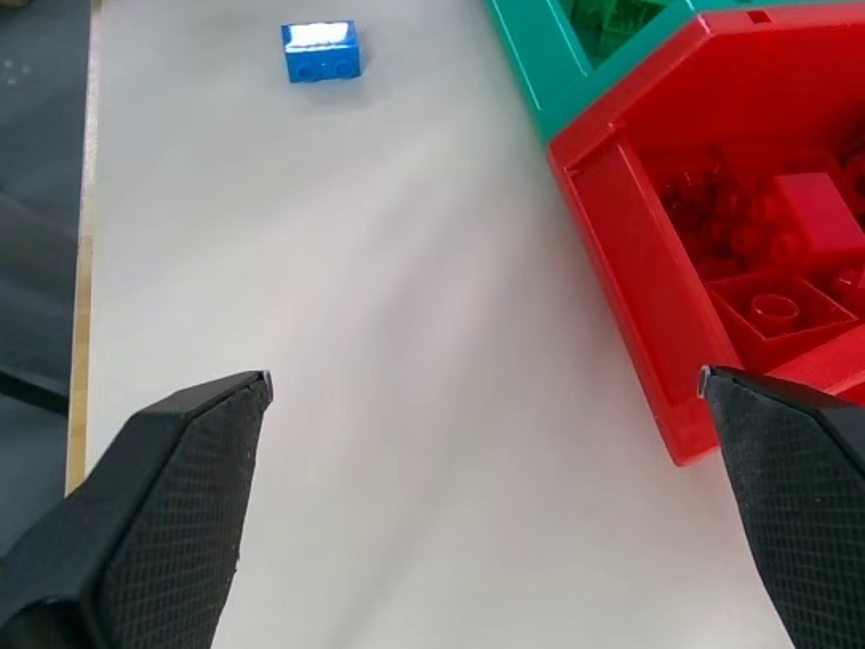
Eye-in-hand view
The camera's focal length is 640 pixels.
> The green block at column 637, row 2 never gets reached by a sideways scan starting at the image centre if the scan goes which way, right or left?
left
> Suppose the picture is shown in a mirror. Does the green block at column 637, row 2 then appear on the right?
no
